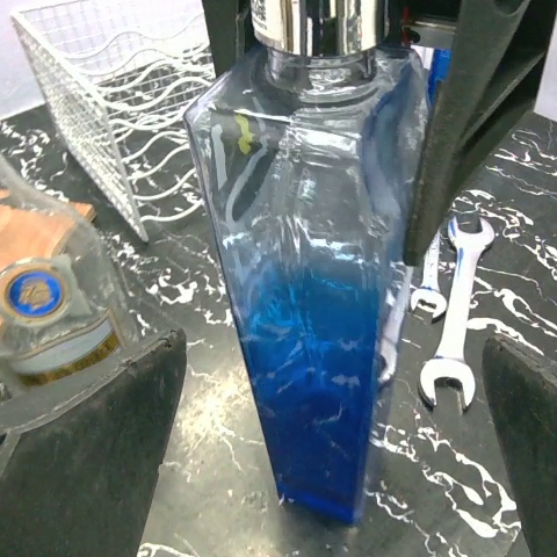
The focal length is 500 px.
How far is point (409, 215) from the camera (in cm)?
15.4
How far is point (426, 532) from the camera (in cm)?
32.0
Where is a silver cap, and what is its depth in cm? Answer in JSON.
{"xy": [306, 28], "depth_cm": 11.9}
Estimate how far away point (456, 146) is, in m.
0.146
